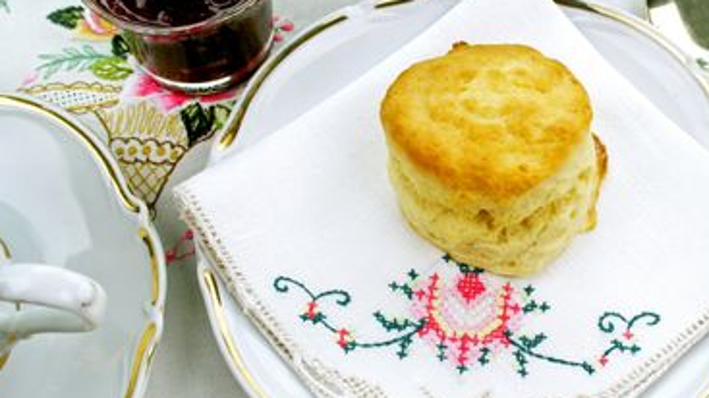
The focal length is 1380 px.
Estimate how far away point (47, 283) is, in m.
0.346
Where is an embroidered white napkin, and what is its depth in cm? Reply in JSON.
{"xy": [460, 323], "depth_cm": 40.3}
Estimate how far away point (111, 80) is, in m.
0.462
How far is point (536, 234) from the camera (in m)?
0.399
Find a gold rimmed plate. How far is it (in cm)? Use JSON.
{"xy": [352, 60], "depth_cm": 44.6}
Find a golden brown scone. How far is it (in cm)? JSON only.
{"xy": [493, 155], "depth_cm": 38.4}
